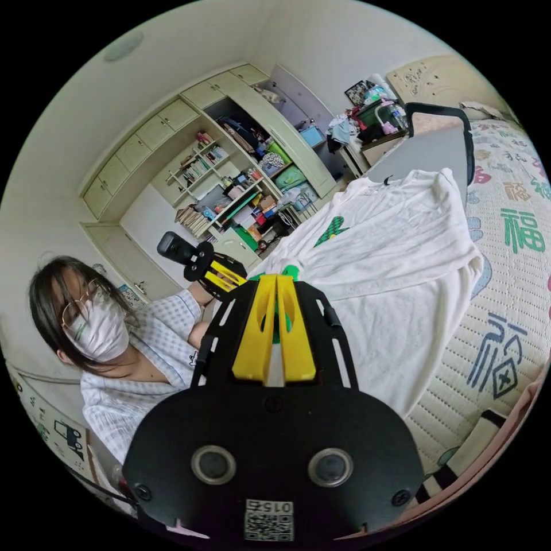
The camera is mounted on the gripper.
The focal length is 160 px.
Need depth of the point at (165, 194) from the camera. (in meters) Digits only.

2.477

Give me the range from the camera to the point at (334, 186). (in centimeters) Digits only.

260.4

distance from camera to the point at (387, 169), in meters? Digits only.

0.546

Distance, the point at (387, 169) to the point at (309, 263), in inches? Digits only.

25.7

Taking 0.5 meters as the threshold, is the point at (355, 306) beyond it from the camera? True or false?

false

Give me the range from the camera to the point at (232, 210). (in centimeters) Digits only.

250.8

